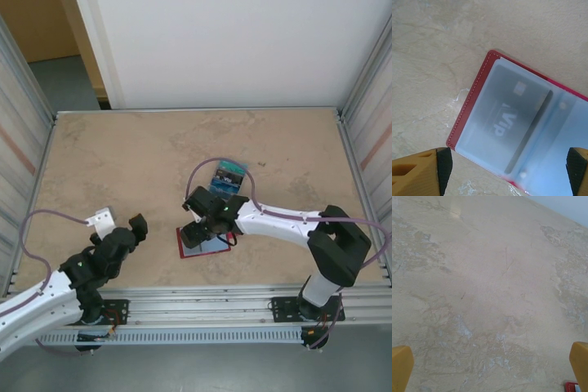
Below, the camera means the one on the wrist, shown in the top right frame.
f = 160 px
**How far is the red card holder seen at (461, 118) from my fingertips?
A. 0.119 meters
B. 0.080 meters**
B

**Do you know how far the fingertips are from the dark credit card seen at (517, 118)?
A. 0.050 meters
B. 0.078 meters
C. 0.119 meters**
A

